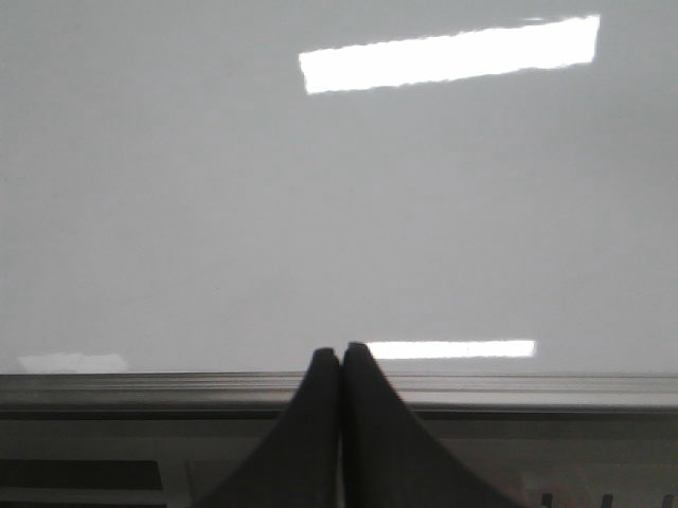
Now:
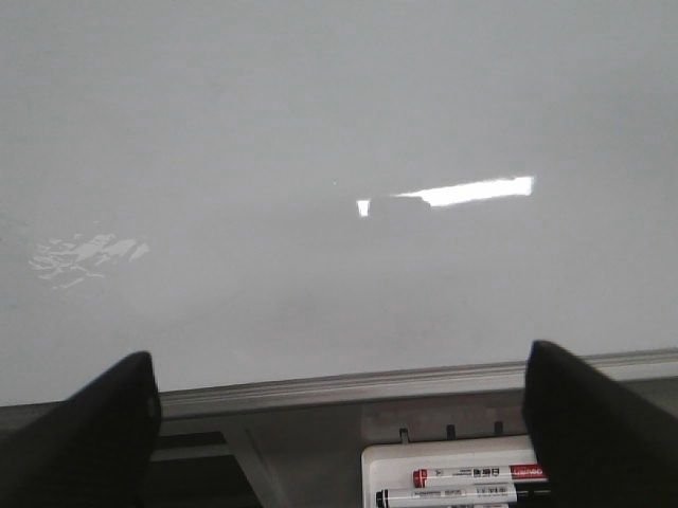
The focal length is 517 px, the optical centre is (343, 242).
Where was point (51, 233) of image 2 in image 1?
[33, 189]
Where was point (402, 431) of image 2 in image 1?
hidden
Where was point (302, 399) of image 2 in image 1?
[261, 393]
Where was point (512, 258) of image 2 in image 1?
[509, 255]
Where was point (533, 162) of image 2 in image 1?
[533, 160]
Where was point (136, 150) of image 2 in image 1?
[140, 118]
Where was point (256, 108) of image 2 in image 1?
[265, 89]
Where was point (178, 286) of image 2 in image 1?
[150, 253]
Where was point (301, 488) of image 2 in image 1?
out of view
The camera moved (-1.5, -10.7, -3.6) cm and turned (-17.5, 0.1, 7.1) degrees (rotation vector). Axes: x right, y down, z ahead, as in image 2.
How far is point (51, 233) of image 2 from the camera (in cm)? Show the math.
Match in image 1: (33, 189)
Lens distortion: small
With the camera's turn undone = (33, 189) rotated by (17.5, -0.1, -7.1) degrees = (-5, 63)
Shift in y = 63 - 233 = -170 px
Pixels from centre = 63 - 242 = -179 px
Depth = (focal length * move down - pixels from centre * move ahead) / shift = (517 * (-10.7) - (-179) * (-3.6)) / (-170) = (-5531.9 - 644.4) / (-170) = -6176.3 / (-170) = 36.3 cm
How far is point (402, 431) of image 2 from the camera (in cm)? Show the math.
Match in image 1: hidden, so can't triangulate
Estimated depth ~ 44.5 cm
